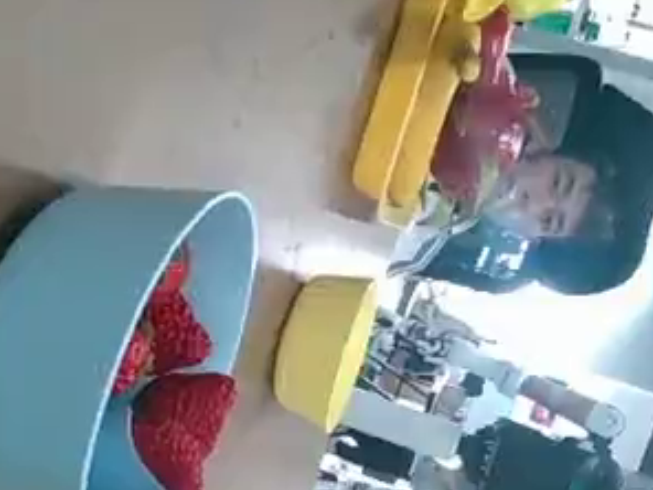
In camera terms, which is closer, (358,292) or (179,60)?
(179,60)

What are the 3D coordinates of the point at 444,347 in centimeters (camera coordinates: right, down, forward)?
(36.8, 32.7, 268.4)

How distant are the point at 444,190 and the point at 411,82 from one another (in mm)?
163

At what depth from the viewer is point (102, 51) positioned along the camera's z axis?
253 millimetres

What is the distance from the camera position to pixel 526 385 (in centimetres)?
255.7

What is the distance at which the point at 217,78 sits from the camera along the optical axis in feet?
1.133

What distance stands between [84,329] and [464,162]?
23.23 inches

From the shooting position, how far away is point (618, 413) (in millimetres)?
2462

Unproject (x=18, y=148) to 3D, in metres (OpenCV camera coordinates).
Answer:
(-0.081, -0.025, 0.224)

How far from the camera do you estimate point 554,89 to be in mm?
1612

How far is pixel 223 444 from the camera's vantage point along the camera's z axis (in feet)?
1.733

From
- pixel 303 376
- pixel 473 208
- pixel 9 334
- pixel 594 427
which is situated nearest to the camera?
pixel 9 334

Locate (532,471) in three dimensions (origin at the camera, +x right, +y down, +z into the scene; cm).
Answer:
(58.5, 64.4, 239.4)

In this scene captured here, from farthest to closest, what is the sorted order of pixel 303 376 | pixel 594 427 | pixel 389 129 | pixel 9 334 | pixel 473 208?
pixel 594 427 > pixel 473 208 > pixel 389 129 > pixel 303 376 > pixel 9 334

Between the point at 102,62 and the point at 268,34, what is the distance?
14.6cm

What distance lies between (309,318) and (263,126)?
7.66 inches

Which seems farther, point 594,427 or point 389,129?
point 594,427

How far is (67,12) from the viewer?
0.755ft

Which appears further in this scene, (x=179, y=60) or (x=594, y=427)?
(x=594, y=427)

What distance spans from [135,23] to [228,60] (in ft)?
0.279

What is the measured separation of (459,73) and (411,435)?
2.141 m

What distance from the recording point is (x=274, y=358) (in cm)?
58.9

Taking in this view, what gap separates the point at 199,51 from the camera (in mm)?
321
